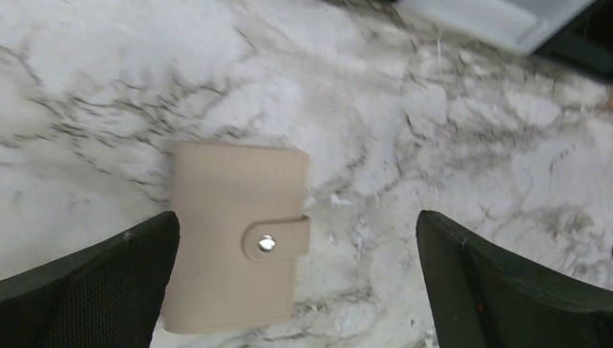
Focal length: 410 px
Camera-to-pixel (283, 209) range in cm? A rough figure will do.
25

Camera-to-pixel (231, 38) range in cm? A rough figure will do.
23

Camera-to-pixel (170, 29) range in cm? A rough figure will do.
21

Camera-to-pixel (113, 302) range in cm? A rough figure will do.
10

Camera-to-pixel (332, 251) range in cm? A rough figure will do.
28

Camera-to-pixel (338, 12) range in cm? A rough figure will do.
25

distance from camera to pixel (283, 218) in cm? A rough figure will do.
25

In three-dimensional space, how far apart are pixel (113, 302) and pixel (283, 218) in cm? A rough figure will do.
15

